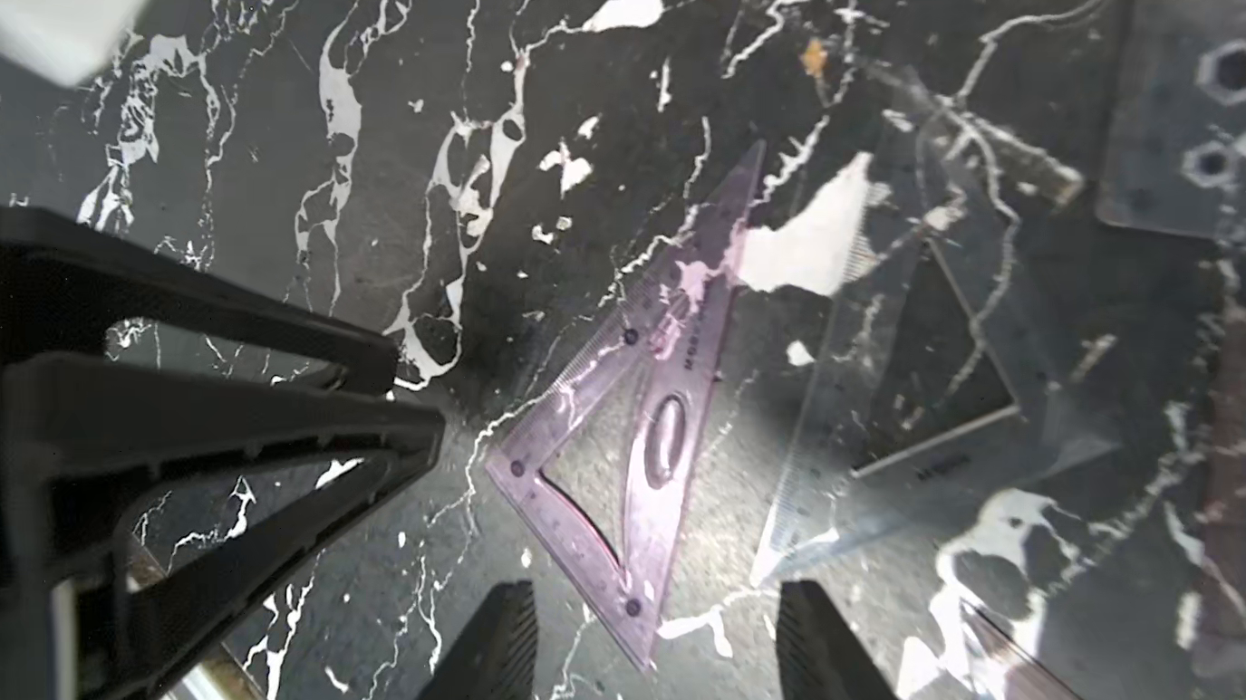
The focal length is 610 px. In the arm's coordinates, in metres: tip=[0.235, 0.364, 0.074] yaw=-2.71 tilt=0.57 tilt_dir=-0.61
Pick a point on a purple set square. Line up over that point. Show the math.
Purple set square: pixel (642, 393)
Where the gripper would land: (738, 484)
Gap right in the image ≈ -0.026 m
Gap up in the image ≈ 0.020 m
Image right, in the arm's axes = (cos(yaw), sin(yaw)) = (cos(-2.71), sin(-2.71)) = (-0.908, -0.418)
Image up, in the arm's axes = (-sin(yaw), cos(yaw)) = (0.418, -0.908)
Move = gap right * image right + gap up * image up = -0.026 * (-0.908, -0.418) + 0.020 * (0.418, -0.908) = (0.032, -0.007) m
Target = tip + move = (0.235, 0.364) + (0.032, -0.007) = (0.267, 0.357) m
Distance to move = sqrt(0.032^2 + (-0.007)^2) = 0.033 m
Lined up already (within 0.02 m)? 0.033 >= 0.02, so no
